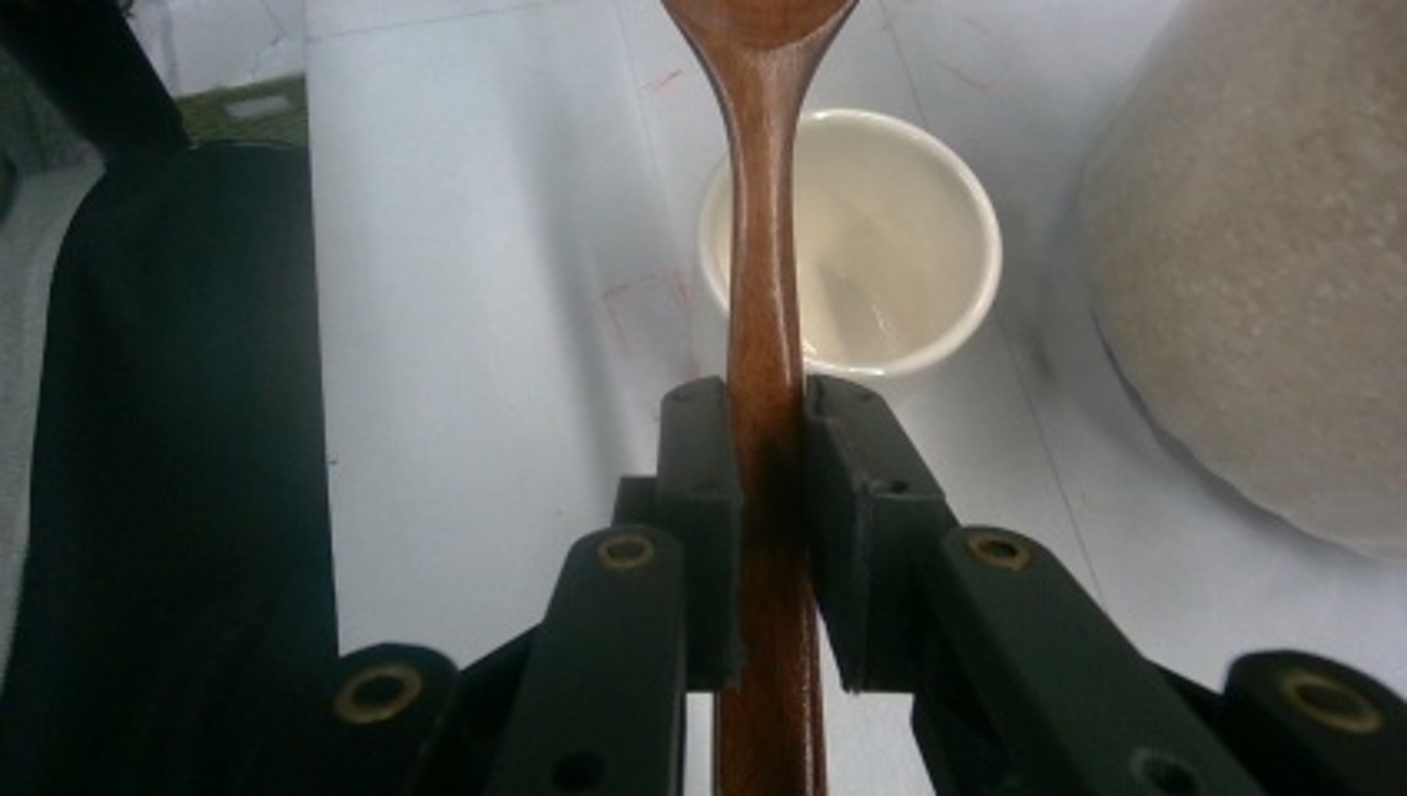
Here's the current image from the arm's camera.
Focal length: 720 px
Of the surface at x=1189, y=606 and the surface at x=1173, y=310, the surface at x=1189, y=606 is lower.
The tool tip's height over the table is 0.091 m.
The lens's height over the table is 0.200 m.
